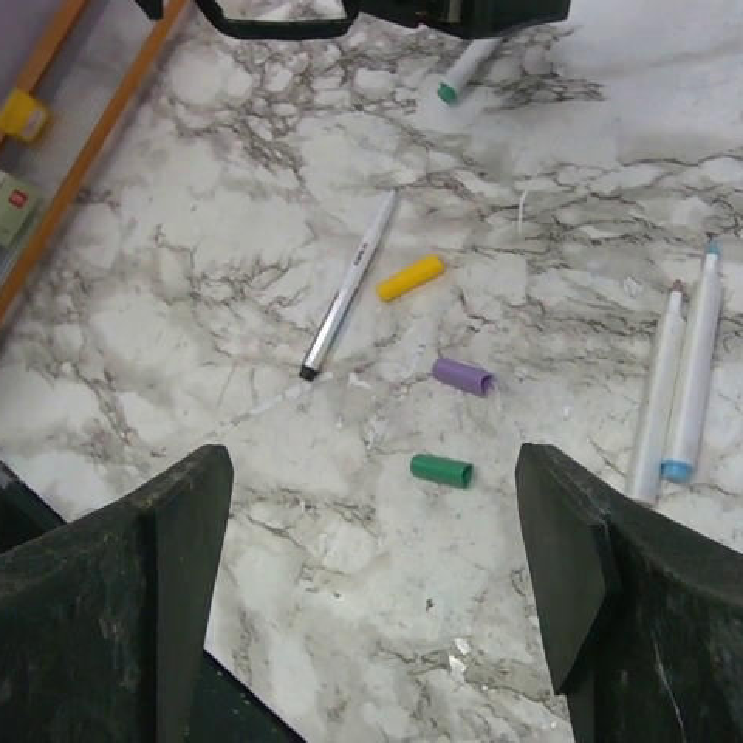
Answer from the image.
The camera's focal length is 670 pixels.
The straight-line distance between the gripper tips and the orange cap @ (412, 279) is 24.4 cm.
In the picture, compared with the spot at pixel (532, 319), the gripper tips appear lower.
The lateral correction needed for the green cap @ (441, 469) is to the right.
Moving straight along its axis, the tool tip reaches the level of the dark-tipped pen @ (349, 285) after 21.7 cm.
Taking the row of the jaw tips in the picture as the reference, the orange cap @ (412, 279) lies above it.
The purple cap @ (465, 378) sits 20.0 cm from the gripper's fingertips.
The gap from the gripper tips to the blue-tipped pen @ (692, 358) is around 20.1 cm.
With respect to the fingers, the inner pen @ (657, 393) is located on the right.
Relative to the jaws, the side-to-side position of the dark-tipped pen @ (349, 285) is 2.4 cm left.
